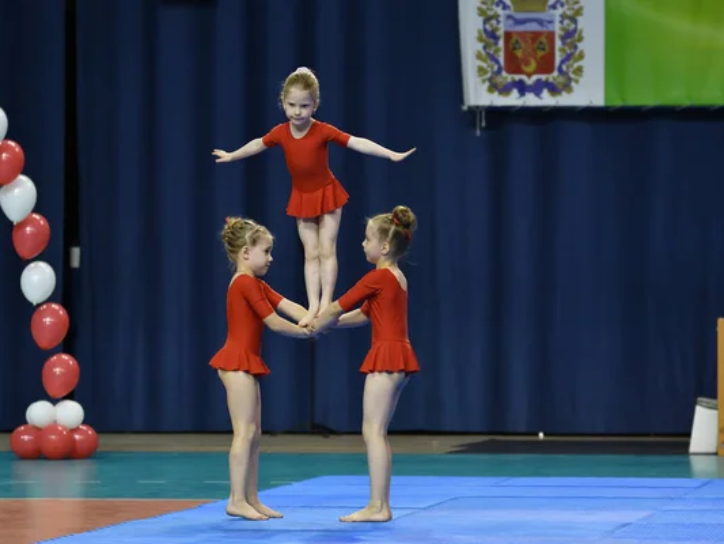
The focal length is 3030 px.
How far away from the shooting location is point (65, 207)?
72.9 feet

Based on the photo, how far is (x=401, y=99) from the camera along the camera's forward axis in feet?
72.3

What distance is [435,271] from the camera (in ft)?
72.0

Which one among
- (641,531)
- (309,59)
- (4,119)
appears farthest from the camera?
(309,59)

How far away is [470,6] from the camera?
21579 millimetres

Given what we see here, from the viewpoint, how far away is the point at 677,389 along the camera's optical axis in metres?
21.6

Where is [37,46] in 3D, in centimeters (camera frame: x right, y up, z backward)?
(-243, 168, -2264)

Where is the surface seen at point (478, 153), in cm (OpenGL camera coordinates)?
(84, 86, -2188)

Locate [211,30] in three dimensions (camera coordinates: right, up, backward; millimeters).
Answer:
(-1115, 1783, -22389)

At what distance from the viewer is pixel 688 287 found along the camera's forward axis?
21551 mm

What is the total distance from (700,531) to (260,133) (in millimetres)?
10892

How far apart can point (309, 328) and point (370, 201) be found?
33.0 feet

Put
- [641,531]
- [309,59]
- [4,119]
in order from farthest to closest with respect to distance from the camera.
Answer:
[309,59], [4,119], [641,531]

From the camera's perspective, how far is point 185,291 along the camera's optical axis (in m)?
22.4

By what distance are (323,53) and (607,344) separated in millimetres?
2965

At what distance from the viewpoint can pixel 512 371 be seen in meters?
21.8

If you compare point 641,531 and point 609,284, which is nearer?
point 641,531

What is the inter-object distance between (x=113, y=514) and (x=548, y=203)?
8914 mm

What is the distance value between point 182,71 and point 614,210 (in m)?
3.39

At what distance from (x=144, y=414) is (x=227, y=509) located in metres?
10.1

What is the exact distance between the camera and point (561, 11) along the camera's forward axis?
2139 centimetres

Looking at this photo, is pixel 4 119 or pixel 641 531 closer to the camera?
pixel 641 531

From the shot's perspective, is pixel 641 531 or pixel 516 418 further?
pixel 516 418
